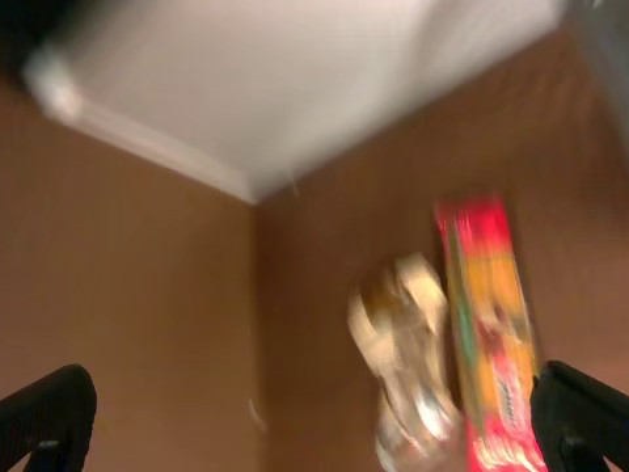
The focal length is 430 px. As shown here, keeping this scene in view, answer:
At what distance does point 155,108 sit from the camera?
0.652m

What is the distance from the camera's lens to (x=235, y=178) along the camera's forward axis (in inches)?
32.94

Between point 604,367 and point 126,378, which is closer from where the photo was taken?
point 604,367

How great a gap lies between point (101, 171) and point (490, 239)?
21.62 inches

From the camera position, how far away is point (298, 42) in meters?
0.559

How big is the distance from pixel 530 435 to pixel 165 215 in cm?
58.4

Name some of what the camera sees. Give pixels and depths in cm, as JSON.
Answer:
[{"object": "crumpled packet", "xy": [404, 354], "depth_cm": 52.2}, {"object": "spaghetti", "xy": [489, 329], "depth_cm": 46.6}]

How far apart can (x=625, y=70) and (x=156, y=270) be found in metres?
0.662

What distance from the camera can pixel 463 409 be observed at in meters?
0.492

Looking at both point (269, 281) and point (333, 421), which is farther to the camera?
point (269, 281)

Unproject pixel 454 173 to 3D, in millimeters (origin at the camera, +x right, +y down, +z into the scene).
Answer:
(194, -87, 585)

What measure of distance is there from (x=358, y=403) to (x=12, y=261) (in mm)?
469

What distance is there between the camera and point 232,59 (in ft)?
1.894

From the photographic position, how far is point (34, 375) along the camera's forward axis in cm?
48.0

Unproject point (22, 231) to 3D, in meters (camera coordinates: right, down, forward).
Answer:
(-0.355, -0.006, 0.525)

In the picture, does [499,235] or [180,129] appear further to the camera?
[180,129]

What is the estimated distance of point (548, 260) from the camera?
18.76 inches

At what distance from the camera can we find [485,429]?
1.516 ft
